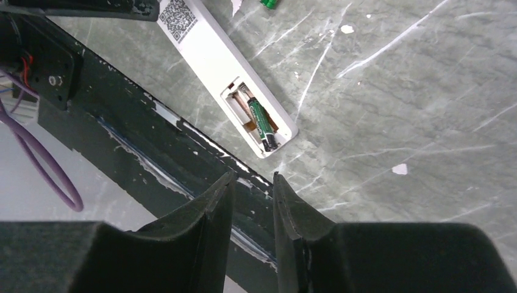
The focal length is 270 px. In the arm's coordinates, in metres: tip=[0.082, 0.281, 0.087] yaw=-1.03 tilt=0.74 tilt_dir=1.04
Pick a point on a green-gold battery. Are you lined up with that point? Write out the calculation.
Green-gold battery: pixel (264, 129)
Spot straight below the gripper: (294, 147)
Gap right in the image ≈ -0.013 m
Gap up in the image ≈ 0.019 m
Image right, in the arm's axes = (cos(yaw), sin(yaw)) = (cos(-1.03), sin(-1.03)) = (0.515, -0.857)
Image up, in the arm's axes = (-sin(yaw), cos(yaw)) = (0.857, 0.515)
Move = gap right × image right + gap up × image up = -0.013 × (0.515, -0.857) + 0.019 × (0.857, 0.515) = (0.010, 0.021) m
Target = tip + move = (0.082, 0.281) + (0.010, 0.021) = (0.092, 0.302) m
Length of the move = √(0.010² + 0.021²) = 0.023 m
Lined up (within 0.02 m)? 0.023 ≥ 0.02, so no
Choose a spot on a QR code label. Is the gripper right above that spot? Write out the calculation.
QR code label: pixel (178, 18)
Spot straight below the gripper: (294, 147)
Gap right in the image ≈ -0.088 m
Gap up in the image ≈ 0.101 m
Image right, in the arm's axes = (cos(yaw), sin(yaw)) = (cos(-1.03), sin(-1.03)) = (0.515, -0.857)
Image up, in the arm's axes = (-sin(yaw), cos(yaw)) = (0.857, 0.515)
Move = gap right × image right + gap up × image up = -0.088 × (0.515, -0.857) + 0.101 × (0.857, 0.515) = (0.041, 0.127) m
Target = tip + move = (0.082, 0.281) + (0.041, 0.127) = (0.123, 0.408) m
Length of the move = √(0.041² + 0.127²) = 0.133 m
Lined up (within 0.02 m)? 0.133 ≥ 0.02, so no
